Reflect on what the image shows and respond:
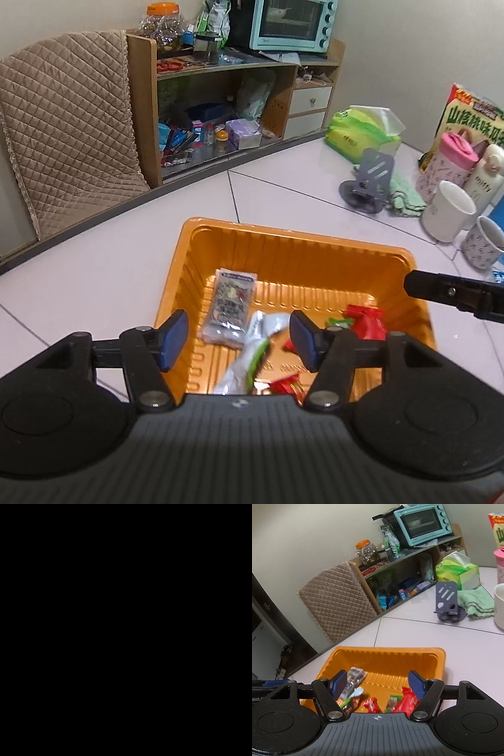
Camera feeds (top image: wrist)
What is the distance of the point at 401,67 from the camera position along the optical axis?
2.903ft

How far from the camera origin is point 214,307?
0.289 metres

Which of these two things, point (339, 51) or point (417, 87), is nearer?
point (417, 87)

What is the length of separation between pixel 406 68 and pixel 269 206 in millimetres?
1005

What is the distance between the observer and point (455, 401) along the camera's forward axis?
5.0cm

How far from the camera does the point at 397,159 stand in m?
0.622

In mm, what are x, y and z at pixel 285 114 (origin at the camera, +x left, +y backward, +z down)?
(-145, -1100, -571)

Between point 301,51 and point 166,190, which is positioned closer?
point 166,190

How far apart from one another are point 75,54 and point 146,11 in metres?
0.372

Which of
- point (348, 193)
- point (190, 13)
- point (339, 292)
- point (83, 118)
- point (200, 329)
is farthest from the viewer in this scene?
point (190, 13)

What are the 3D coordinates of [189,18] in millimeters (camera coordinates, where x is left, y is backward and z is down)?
(236, -855, -931)

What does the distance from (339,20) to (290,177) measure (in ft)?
3.417

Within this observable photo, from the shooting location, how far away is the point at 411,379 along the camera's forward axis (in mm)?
63

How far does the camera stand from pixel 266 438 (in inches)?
1.94

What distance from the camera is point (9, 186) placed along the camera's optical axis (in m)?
0.846

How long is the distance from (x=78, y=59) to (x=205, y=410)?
922mm

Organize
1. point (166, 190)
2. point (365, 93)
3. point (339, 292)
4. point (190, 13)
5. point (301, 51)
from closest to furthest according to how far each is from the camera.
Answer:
point (339, 292), point (166, 190), point (190, 13), point (301, 51), point (365, 93)

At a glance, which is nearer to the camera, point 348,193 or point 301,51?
point 348,193

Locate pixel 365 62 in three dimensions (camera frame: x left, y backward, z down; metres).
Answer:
(-0.503, -0.984, -0.818)

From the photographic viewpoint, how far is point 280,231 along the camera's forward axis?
12.22 inches

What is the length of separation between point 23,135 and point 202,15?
80.5 cm

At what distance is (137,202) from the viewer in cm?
40.9
